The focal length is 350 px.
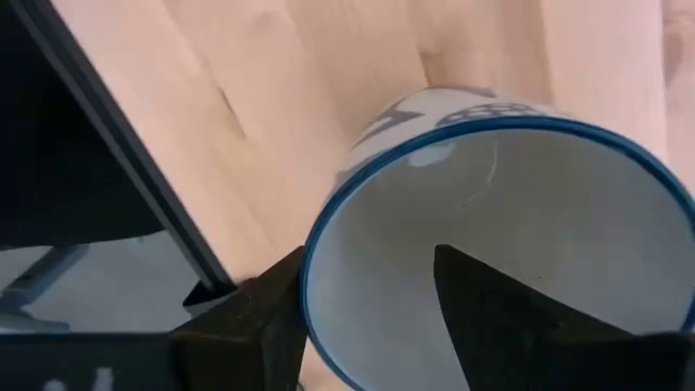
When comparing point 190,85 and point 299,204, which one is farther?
point 299,204

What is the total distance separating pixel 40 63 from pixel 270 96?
0.119 meters

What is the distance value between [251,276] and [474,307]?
16.6 cm

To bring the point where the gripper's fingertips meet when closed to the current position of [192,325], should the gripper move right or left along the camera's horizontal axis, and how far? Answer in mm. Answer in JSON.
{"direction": "left", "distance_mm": 37}

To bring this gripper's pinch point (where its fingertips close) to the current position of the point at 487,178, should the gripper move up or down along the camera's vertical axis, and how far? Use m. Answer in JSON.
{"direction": "up", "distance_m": 0.027}

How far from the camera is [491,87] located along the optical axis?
0.510 feet

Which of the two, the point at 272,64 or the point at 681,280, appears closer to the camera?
the point at 681,280

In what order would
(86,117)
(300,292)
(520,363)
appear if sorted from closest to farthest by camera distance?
1. (520,363)
2. (300,292)
3. (86,117)

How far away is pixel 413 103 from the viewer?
0.128m

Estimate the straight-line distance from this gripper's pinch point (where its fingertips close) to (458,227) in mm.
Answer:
64

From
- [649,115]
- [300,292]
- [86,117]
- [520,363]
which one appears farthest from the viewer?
[86,117]

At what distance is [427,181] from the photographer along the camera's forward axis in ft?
0.535

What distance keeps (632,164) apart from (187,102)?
6.97 inches

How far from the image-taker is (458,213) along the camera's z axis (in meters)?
0.162

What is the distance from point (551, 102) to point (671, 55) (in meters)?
0.046

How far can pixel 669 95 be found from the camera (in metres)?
0.149

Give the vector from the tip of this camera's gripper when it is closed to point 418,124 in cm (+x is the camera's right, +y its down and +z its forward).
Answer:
(0.7, -3.6, -2.4)

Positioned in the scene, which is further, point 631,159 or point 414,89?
point 414,89

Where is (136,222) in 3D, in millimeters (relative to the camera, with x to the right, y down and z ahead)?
(-128, 15, 215)

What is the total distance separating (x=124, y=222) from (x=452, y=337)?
0.685 feet

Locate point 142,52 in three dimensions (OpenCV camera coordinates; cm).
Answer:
(-9.6, -6.9, 16.5)

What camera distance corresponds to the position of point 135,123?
0.181 meters

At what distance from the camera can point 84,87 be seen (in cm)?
17.1

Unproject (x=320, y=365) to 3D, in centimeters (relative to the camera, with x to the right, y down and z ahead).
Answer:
(-1.6, 11.7, 24.5)

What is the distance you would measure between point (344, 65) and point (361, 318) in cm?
10.9

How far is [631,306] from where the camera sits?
0.095m

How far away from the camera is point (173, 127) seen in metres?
0.180
